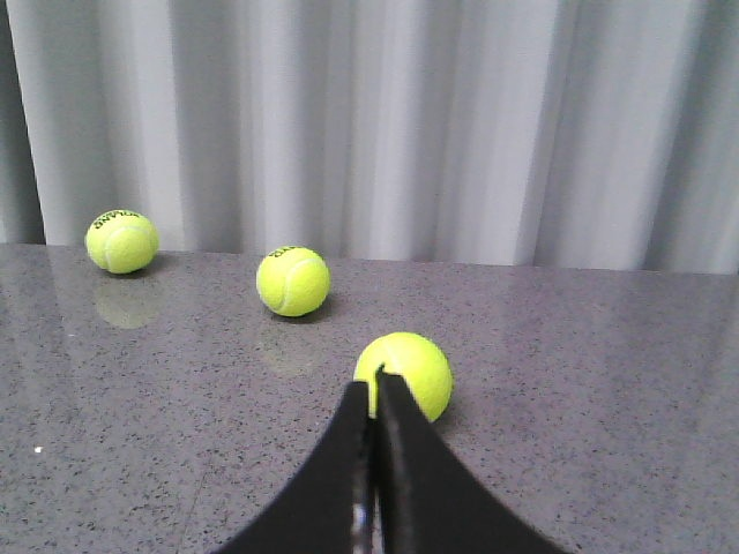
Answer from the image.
(1) Please report the distance between the lens and the surface at [218, 109]. (Unit: centimeters) Roughly is fine.
Solution: 65
(2) Depth reading at the surface at [587, 181] (centimeters)? Roughly is fine.
Solution: 68
(3) What depth does the camera see the surface at [219, 262] at (centimeters)? Roughly is fine.
Solution: 65
(4) What's the camera depth reading for the surface at [233, 109] (centimeters)? Roughly is fine.
Solution: 65
(5) Guess how far the surface at [243, 165] is from the lens. (Unit: centimeters) Roughly is fine.
Solution: 68
(6) In this picture, how far from the camera is the surface at [604, 442] (centimeters)? Roughly is fine.
Solution: 40
